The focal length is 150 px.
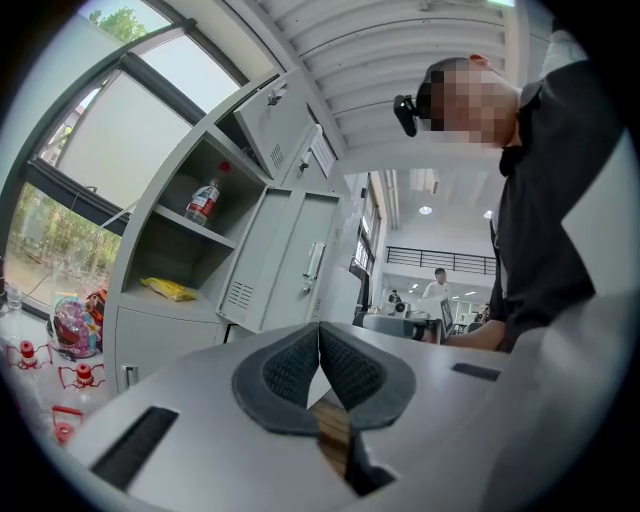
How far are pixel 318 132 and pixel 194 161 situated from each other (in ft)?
1.92

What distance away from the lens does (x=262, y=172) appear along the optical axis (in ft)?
1.46

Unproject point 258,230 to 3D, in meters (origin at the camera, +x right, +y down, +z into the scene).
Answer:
(-0.189, -0.070, 0.442)

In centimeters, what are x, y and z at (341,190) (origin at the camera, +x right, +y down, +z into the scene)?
(14.8, -42.9, 97.7)

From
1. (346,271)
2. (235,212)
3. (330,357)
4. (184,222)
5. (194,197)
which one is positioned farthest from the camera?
(346,271)

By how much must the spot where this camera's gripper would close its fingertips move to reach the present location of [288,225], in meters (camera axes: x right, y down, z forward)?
(-0.098, -0.134, 0.314)

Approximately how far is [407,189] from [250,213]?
590.8 centimetres

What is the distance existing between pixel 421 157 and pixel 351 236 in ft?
4.17

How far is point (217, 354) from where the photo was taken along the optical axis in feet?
0.20

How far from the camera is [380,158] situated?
159.3cm

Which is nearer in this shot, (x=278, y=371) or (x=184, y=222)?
(x=278, y=371)

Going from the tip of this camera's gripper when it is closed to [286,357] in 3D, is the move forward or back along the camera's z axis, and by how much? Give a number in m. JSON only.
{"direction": "back", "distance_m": 0.038}

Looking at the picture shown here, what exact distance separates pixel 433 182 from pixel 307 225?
18.569 ft

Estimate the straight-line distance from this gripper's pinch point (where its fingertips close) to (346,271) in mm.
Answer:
1064

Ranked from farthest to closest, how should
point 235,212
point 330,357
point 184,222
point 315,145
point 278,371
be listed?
1. point 315,145
2. point 235,212
3. point 184,222
4. point 330,357
5. point 278,371

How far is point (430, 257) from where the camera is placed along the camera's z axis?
5.33 metres

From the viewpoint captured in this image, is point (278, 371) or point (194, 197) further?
point (194, 197)

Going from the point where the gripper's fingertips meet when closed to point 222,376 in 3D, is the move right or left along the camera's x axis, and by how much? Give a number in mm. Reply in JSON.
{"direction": "left", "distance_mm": 49}

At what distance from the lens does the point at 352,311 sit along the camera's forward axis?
49.65 inches

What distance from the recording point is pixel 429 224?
554.6 centimetres

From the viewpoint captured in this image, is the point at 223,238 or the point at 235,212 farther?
the point at 235,212

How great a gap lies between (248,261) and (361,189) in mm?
2955

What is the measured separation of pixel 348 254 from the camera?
49.87 inches

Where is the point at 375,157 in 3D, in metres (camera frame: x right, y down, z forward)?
(0.693, -1.195, 1.630)

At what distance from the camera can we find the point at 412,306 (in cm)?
22.3

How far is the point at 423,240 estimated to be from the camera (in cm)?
557.0

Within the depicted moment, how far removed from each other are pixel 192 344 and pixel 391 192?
20.445ft
